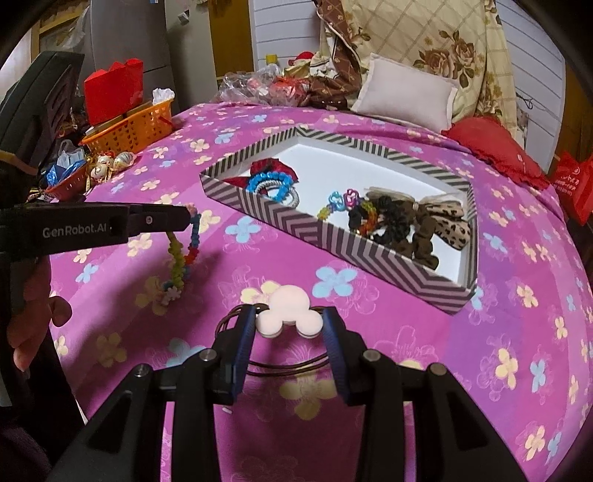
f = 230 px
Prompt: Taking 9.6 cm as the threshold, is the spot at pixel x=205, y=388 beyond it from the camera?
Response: no

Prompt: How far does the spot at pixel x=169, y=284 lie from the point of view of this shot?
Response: approx. 7.2 in

